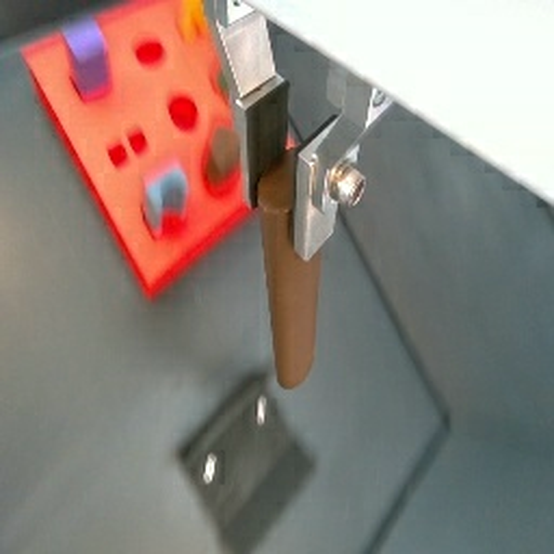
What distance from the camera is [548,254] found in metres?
0.419

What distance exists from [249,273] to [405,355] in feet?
0.832

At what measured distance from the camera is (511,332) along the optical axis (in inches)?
17.53

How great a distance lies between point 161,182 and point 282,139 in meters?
0.207

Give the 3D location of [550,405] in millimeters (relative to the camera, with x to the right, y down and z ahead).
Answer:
(369, 128, 442)

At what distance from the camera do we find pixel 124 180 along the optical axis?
0.362 m

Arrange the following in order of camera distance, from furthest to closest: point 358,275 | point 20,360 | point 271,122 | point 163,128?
point 358,275
point 163,128
point 20,360
point 271,122

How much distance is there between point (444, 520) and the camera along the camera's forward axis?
424 millimetres

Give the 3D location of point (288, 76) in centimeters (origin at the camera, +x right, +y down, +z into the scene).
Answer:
(2.7, -22.4, 50.3)

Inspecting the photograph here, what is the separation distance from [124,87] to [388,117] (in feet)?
1.110

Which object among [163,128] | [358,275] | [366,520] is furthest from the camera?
[358,275]

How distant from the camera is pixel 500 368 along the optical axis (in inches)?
18.02

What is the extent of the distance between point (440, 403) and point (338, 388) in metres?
0.171

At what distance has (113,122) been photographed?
371 millimetres

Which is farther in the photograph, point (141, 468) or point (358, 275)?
point (358, 275)

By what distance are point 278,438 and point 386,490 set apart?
0.546 ft

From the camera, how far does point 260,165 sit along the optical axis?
0.483 ft

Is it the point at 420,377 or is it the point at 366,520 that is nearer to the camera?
the point at 366,520

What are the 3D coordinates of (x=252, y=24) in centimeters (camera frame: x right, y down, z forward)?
(-0.7, -6.8, 12.1)

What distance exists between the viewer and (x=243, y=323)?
0.427 metres

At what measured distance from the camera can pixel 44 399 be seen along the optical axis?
33.9 cm

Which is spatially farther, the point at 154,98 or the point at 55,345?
the point at 154,98

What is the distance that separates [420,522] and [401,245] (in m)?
0.275
